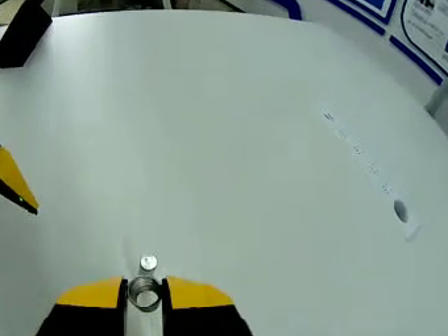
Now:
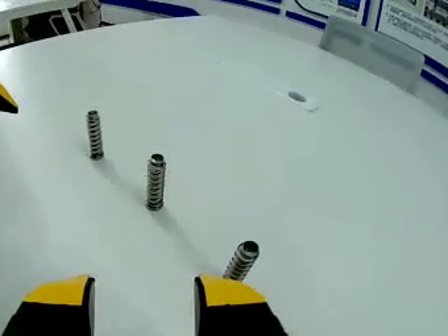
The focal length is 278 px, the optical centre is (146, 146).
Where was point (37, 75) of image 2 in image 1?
[99, 78]
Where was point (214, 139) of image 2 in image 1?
[297, 284]
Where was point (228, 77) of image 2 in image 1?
[339, 152]
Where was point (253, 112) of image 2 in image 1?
[353, 235]
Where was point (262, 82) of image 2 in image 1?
[372, 170]
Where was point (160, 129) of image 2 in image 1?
[238, 251]
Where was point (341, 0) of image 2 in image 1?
out of view
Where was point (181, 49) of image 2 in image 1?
[288, 78]
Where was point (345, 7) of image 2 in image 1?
out of view
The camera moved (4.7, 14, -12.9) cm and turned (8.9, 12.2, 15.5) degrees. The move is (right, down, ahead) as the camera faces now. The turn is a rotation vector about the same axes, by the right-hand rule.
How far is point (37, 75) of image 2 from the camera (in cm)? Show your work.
In image 1: (99, 78)
Lens distortion: too large to triangulate
Depth by eye ≈ 53.2 cm
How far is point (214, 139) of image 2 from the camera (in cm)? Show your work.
In image 1: (297, 284)
Lens distortion: too large to triangulate
Depth by eye ≈ 35.6 cm
